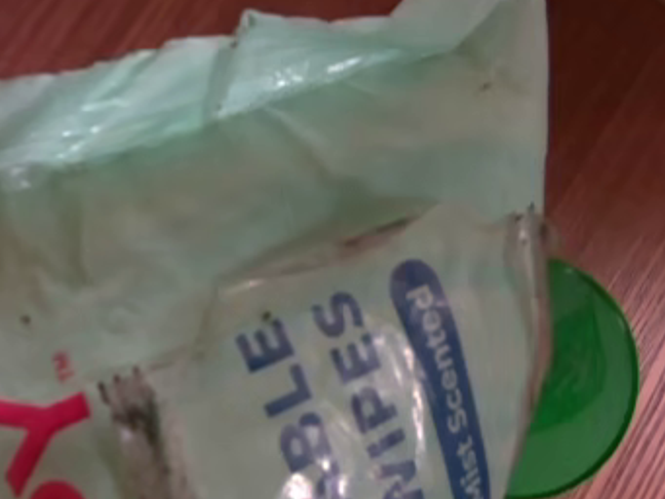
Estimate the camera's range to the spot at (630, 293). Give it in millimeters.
Somewhere near 264 millimeters.
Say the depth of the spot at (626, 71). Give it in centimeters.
Approximately 27.2 centimeters.
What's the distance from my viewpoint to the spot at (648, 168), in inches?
Depth: 10.6 inches.
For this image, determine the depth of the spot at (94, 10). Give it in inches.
Close to 9.6 inches.
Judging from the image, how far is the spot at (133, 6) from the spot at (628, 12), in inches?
Roughly 8.1 inches.
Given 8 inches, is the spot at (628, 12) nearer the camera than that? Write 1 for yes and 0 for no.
0
